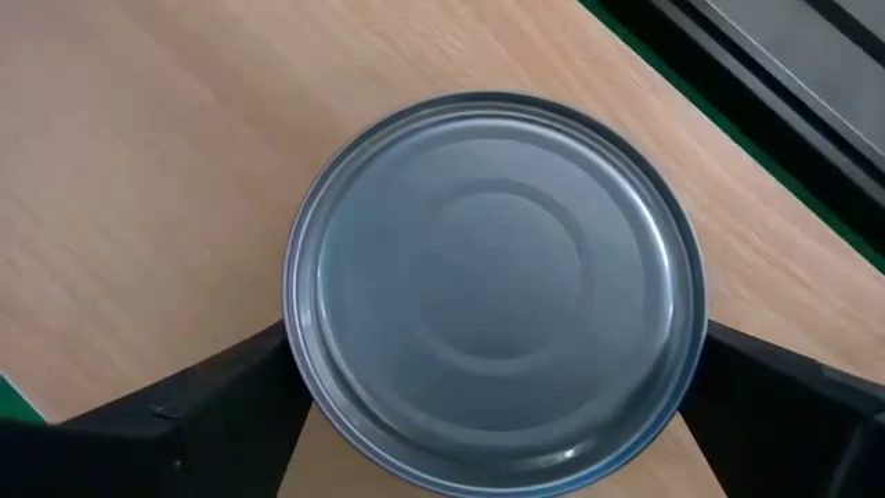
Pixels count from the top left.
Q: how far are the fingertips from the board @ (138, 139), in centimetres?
11.6

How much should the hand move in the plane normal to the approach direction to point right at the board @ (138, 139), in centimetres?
left 10.2, then up 4.1

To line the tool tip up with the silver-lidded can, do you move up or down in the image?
up

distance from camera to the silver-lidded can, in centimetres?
9.0

